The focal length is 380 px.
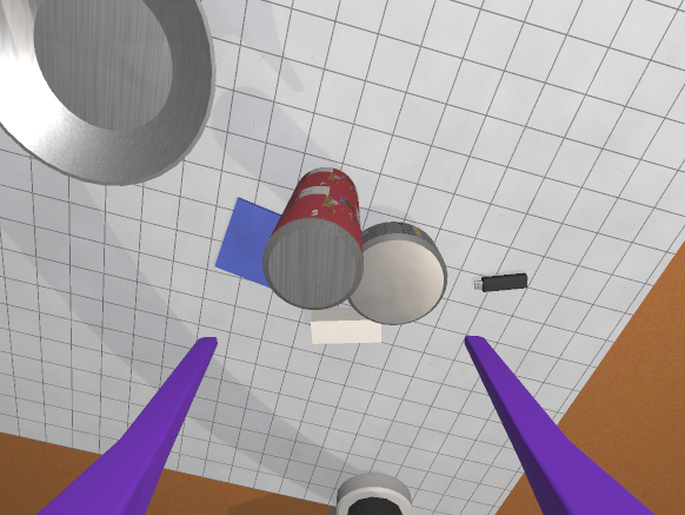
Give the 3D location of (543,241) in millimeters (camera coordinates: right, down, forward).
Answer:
(171, -15, 327)

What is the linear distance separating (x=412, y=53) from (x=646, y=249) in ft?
0.84

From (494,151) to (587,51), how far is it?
8.7 cm

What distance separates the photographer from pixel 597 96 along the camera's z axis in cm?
27.8

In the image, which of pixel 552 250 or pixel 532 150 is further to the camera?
pixel 552 250

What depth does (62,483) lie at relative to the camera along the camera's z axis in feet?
4.76

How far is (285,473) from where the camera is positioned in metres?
0.46

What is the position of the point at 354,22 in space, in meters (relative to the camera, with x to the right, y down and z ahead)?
(0.009, -0.165, 0.259)

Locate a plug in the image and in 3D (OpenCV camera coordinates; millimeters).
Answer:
(501,282), at (139, 21, 336)

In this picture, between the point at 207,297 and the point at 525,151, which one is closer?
the point at 525,151

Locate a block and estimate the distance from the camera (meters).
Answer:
(343, 327), 0.341 meters

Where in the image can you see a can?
(317, 243)

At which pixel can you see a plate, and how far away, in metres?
[85,46], 0.263 metres

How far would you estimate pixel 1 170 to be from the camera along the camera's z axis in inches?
12.07

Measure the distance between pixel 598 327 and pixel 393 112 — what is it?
27.6 cm

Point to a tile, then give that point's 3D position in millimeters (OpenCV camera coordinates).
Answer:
(247, 241), at (-83, -15, 326)

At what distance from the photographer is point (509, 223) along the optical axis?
321 millimetres

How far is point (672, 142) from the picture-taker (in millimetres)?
291

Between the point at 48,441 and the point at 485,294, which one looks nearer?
the point at 485,294

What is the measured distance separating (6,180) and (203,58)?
0.702ft

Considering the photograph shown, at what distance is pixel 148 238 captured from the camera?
0.33 m

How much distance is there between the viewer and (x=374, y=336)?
1.132 feet
